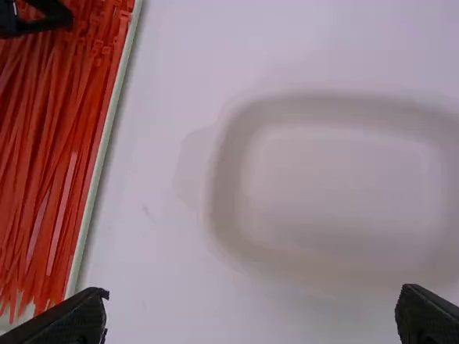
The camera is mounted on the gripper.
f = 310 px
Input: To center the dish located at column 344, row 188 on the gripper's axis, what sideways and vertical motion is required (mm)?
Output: Right: 73 millimeters; down: 32 millimeters.
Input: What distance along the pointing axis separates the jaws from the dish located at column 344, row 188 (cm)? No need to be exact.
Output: About 15 centimeters.
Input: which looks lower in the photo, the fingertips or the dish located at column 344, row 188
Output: The fingertips.
